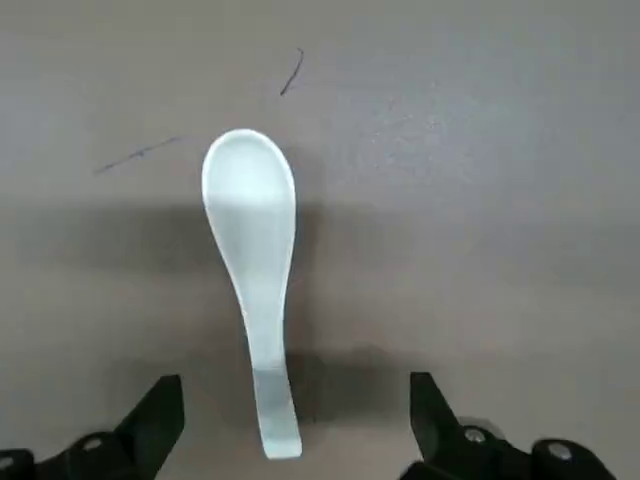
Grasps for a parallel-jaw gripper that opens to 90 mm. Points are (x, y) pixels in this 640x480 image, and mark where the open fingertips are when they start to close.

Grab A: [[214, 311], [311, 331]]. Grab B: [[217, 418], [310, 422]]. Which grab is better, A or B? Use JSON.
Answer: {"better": "A", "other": "off_balance"}

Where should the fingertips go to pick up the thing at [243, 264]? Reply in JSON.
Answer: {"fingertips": [[216, 299], [314, 298]]}

